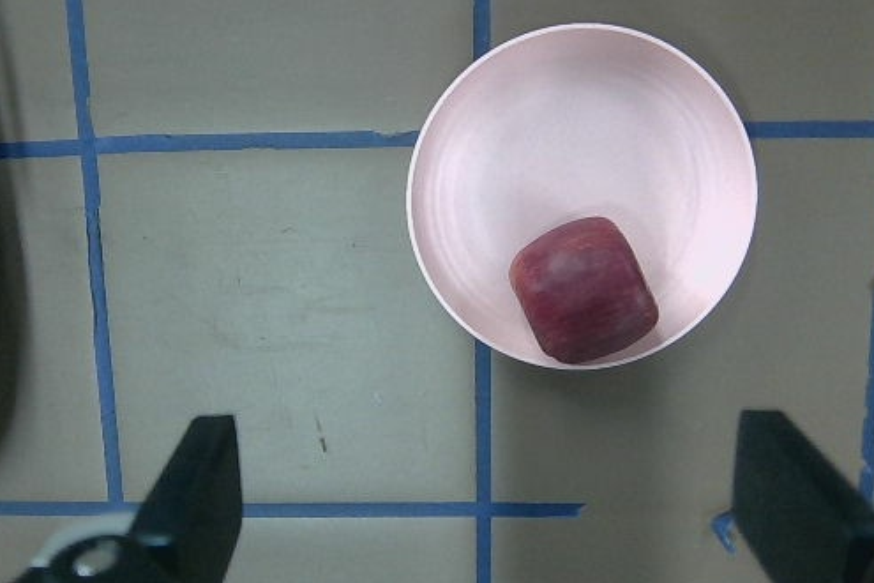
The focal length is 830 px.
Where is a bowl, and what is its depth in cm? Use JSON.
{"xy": [581, 121], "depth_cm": 48.4}
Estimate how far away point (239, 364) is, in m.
0.522
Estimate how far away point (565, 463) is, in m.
0.525
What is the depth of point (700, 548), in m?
0.531
